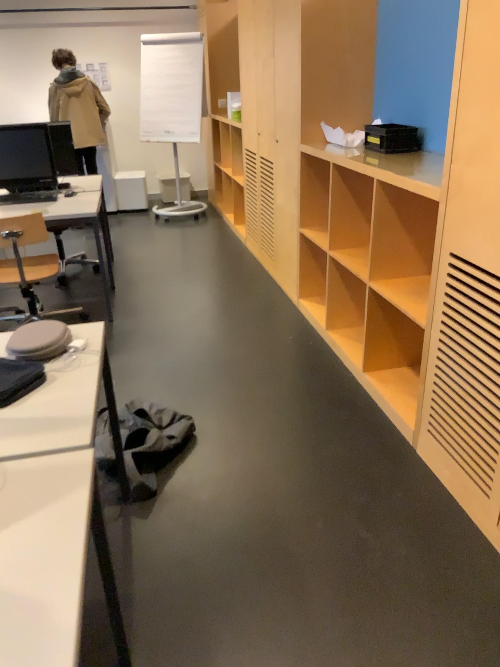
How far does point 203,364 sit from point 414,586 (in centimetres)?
166

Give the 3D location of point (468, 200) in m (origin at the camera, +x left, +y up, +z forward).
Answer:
(-0.71, 0.41, 1.80)

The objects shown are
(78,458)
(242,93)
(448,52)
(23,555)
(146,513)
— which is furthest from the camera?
(242,93)

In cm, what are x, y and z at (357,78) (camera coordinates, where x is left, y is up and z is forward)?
(-63, 145, 327)

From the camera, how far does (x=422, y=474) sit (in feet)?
7.22

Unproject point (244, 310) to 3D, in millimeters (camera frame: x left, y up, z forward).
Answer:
(28, 109, 3779)

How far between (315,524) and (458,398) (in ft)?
2.22

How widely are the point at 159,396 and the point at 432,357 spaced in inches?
53.1

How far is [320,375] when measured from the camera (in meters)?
2.94

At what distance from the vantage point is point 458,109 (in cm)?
175

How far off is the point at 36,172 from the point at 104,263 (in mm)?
931

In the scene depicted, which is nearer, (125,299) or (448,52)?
(448,52)

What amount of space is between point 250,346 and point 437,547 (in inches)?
65.3

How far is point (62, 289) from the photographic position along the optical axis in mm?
4062

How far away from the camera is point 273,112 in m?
3.92

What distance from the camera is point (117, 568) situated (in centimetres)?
180

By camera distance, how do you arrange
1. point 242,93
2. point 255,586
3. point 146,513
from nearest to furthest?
point 255,586
point 146,513
point 242,93

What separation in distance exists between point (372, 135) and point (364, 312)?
943 millimetres

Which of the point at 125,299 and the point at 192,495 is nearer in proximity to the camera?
the point at 192,495

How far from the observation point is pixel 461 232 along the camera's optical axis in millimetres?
1865

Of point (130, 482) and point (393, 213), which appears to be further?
point (393, 213)

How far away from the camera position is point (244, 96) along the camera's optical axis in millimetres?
4391

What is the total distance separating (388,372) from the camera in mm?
2758
